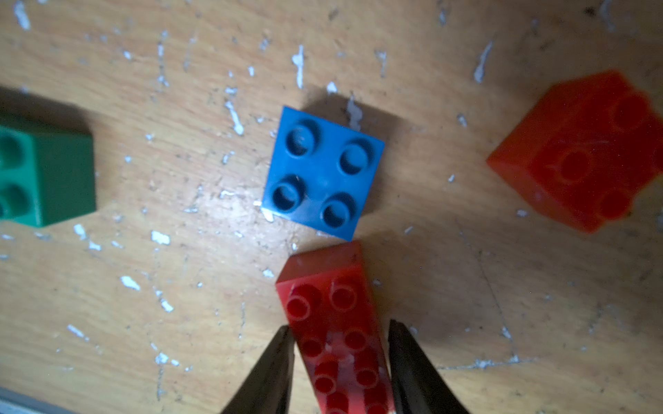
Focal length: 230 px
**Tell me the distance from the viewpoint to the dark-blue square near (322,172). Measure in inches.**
2.9 in

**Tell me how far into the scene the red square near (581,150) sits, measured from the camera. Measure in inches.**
2.5 in

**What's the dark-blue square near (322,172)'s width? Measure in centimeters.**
3.2 cm

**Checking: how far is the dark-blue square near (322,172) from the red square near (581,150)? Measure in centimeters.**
7.1 cm

